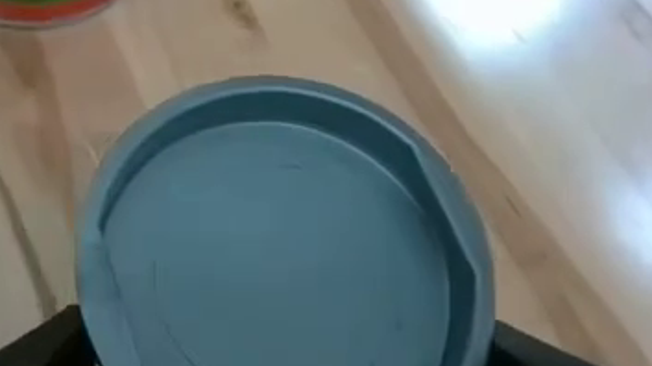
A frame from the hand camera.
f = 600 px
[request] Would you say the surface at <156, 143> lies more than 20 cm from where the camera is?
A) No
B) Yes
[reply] A
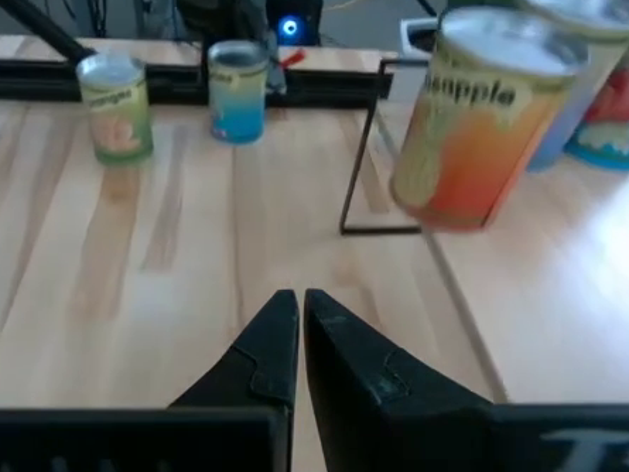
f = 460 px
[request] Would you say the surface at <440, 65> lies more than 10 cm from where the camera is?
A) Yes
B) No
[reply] A
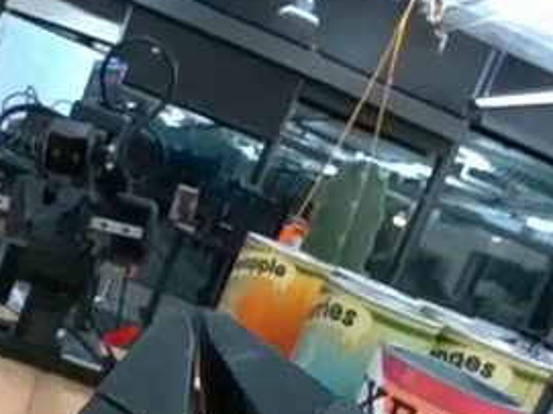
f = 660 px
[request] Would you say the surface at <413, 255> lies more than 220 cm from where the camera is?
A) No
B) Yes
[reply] B
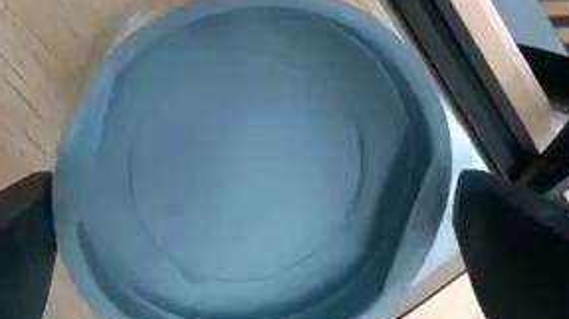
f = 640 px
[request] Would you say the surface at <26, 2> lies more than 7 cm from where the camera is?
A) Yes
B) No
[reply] A
